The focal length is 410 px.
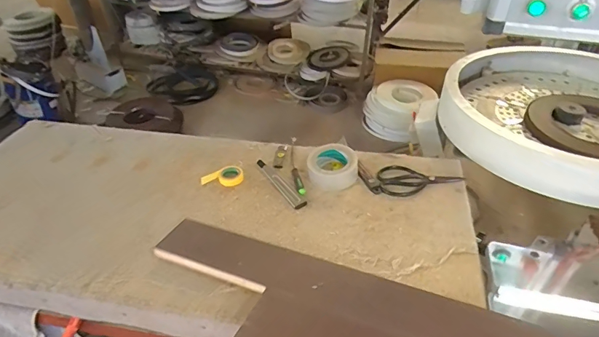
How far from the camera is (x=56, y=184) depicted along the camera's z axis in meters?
0.951

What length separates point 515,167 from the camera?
92.8 centimetres

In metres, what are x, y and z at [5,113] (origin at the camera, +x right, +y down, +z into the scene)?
(-1.492, -0.277, 2.061)

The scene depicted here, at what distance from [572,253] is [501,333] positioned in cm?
71.2

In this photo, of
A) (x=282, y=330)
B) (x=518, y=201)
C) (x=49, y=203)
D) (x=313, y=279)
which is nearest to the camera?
(x=282, y=330)

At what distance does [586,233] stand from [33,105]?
9.078 ft

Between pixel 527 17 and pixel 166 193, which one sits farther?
pixel 166 193

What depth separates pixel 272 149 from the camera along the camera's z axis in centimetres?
104.9

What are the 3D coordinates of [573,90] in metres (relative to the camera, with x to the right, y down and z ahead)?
(0.838, -0.238, 1.255)

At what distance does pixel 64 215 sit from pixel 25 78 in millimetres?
1797

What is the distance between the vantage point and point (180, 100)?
9.227 feet

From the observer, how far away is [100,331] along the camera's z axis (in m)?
0.838

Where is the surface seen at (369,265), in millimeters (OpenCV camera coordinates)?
(131, 181, 765)

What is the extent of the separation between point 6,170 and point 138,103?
159.3 centimetres

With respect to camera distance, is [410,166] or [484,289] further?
[410,166]

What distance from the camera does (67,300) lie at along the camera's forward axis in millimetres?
744

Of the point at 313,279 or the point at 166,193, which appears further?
the point at 166,193

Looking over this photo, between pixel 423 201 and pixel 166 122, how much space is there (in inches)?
74.60

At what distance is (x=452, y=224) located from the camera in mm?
837

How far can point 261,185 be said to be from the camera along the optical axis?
0.940 meters

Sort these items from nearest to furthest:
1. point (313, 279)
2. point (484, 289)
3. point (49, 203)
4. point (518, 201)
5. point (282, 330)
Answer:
point (282, 330) → point (313, 279) → point (484, 289) → point (49, 203) → point (518, 201)

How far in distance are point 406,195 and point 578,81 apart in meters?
0.834

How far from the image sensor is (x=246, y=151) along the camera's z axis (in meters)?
1.016
